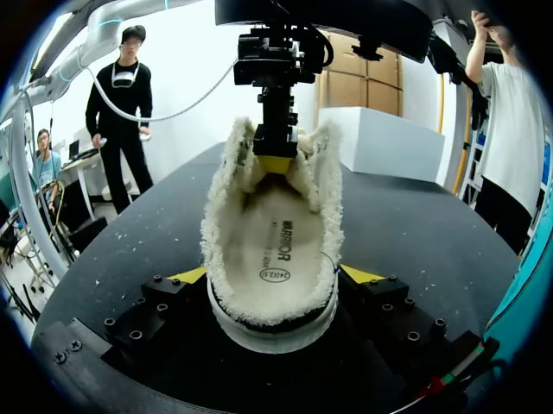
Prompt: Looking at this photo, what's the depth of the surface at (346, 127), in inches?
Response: About 14.8 inches.

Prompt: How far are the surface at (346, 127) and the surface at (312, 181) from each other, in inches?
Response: About 12.5 inches.

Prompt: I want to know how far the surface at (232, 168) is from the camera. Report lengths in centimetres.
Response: About 11.2 centimetres.

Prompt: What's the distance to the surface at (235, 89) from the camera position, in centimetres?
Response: About 129.6 centimetres.

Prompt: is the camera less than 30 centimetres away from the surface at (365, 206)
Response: Yes.

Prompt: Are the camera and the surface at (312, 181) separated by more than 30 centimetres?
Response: No.

